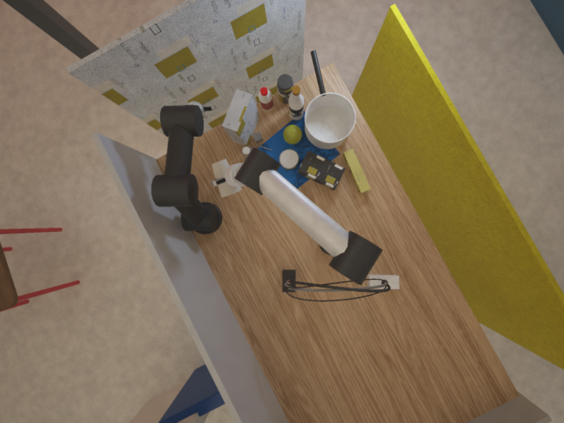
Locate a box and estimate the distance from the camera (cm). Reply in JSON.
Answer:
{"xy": [321, 170], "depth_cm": 118.6}

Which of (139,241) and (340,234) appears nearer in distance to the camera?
(340,234)

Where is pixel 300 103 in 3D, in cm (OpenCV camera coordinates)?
(7.2, -41.6, 111.0)

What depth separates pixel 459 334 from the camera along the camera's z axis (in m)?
1.198

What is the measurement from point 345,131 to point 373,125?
2.100ft

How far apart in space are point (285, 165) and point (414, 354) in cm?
95.5

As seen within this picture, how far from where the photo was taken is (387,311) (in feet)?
3.990

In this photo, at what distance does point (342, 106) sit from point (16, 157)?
2.248m

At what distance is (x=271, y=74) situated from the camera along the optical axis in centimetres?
165.9

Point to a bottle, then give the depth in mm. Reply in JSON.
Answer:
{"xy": [266, 99], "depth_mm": 1166}

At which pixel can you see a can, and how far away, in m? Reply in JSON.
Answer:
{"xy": [289, 159], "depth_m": 1.224}

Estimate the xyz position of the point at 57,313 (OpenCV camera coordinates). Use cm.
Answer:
(-152.0, 69.0, 195.5)

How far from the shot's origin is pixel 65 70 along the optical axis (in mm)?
2011

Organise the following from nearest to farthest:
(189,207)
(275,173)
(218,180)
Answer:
1. (275,173)
2. (218,180)
3. (189,207)

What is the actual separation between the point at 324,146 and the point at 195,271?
2.363 ft

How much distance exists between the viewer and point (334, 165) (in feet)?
3.884

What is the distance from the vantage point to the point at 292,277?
1.203 m

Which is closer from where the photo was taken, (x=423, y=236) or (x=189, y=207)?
(x=189, y=207)

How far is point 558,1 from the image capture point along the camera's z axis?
172.0 cm

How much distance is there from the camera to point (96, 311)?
194.2 cm
